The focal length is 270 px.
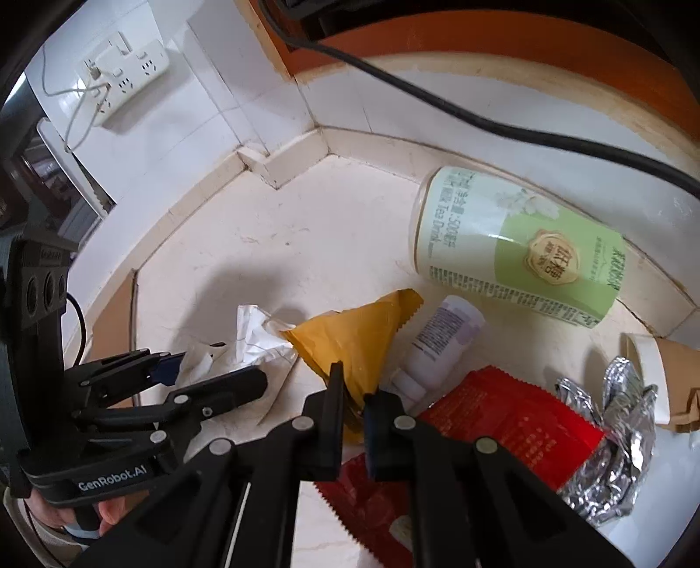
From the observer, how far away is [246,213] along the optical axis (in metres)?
0.294

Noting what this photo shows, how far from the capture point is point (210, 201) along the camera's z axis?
1.224 ft

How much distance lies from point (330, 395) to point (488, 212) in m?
0.097

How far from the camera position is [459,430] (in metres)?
0.096

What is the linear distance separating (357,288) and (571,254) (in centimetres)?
12.9

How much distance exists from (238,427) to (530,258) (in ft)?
0.613

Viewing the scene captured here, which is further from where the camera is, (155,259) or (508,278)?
(155,259)

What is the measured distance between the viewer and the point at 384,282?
0.172 m

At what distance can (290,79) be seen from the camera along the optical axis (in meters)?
0.224

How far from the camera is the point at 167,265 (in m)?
0.309

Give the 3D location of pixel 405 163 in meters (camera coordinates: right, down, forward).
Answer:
(0.047, -0.120, 0.213)

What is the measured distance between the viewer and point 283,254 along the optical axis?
0.222m

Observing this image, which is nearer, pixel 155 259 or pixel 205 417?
pixel 205 417

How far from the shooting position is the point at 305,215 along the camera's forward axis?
0.245 meters

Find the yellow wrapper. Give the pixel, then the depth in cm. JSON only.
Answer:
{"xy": [350, 337], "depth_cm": 11.1}

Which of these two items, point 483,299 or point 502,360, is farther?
point 483,299

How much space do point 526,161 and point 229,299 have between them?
0.245 meters

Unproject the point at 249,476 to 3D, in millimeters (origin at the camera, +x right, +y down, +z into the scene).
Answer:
(-30, 51, 60)
